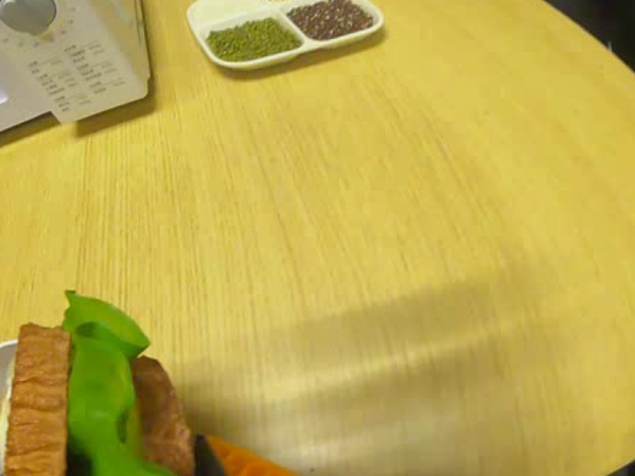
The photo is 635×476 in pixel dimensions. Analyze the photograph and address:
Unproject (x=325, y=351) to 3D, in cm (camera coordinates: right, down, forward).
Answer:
(0.7, 6.1, 22.2)

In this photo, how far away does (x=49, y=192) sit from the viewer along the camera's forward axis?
0.990ft

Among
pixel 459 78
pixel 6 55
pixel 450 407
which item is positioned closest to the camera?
pixel 450 407

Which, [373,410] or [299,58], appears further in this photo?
[299,58]

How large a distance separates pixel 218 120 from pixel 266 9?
154mm

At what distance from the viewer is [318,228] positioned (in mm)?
263

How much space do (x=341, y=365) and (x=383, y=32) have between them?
0.309 m

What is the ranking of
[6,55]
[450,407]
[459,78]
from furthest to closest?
[459,78], [6,55], [450,407]

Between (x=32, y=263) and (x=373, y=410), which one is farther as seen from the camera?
(x=32, y=263)

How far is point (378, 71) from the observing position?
339mm

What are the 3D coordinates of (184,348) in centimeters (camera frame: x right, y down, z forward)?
(-6.6, 6.5, 22.6)

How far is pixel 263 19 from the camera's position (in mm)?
379

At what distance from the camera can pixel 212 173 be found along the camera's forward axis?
11.60 inches

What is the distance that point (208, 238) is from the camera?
0.265m

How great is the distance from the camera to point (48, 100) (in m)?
0.298

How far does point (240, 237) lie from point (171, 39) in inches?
11.04

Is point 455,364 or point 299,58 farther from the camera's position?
point 299,58

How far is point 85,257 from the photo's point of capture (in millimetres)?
263

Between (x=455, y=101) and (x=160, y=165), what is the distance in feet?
0.720

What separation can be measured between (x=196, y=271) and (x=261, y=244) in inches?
1.60

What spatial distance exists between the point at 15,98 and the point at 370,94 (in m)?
0.280

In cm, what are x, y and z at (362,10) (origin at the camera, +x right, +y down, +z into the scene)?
(6.3, -21.7, 36.8)

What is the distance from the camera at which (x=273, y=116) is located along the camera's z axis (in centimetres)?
32.1
